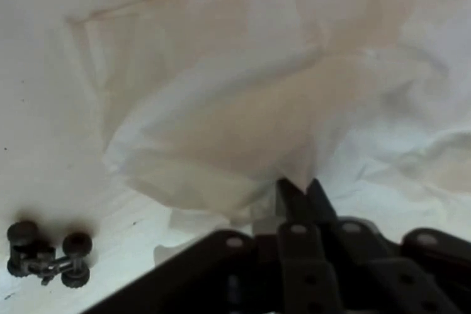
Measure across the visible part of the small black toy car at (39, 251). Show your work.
Real span ≈ 3.5 cm
Edges: (9, 249), (86, 256)
Apparent span = √((86 - 9)² + (256 - 249)²) = 77 px
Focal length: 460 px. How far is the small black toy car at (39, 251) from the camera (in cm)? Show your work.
Depth = focal length × real span / apparent span = 460 × 3.5 / 77 = 20.9 cm
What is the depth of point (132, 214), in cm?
21.5
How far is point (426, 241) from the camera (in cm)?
11.9
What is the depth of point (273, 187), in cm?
16.8
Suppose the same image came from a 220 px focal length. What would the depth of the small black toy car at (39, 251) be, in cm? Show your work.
Depth = focal length × real span / apparent span = 220 × 3.5 / 77 = 10.0 cm
